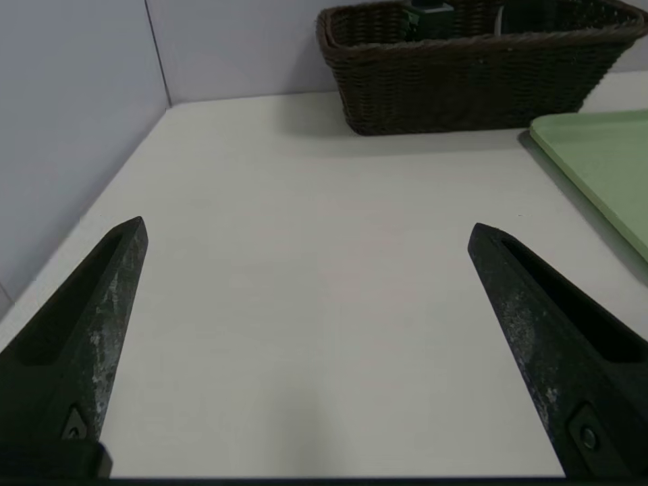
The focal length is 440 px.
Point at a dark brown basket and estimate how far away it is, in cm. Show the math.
Location: (470, 87)
Endpoints: (331, 70), (620, 56)
Span in the image = √((620 - 331)² + (70 - 56)²) = 289 px
True span ≈ 25.6 cm
Distance from the camera = focal length · true span / span in the image = 440 · 25.6 / 289 = 39.0 cm
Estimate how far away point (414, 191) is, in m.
0.376
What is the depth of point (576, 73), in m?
0.400
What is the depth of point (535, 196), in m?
0.350
